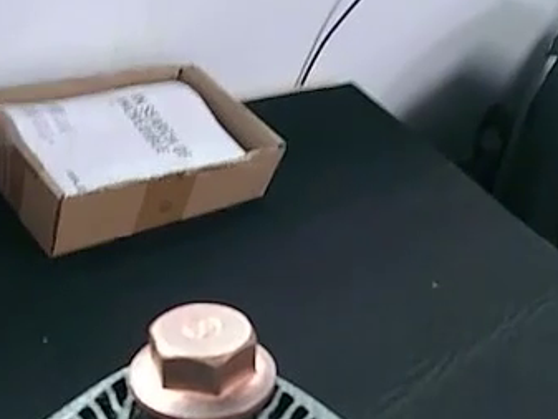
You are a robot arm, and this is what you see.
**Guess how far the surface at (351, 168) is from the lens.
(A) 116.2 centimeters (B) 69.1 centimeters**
B

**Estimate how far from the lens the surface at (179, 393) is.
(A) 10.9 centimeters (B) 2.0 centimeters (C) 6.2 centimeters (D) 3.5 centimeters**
A

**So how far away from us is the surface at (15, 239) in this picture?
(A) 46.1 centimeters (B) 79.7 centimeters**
A

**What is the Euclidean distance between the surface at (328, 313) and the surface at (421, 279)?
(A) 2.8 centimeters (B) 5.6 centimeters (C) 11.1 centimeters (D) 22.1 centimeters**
C

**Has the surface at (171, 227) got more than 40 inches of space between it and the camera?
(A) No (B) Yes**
A

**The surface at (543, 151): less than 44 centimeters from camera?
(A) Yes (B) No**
B

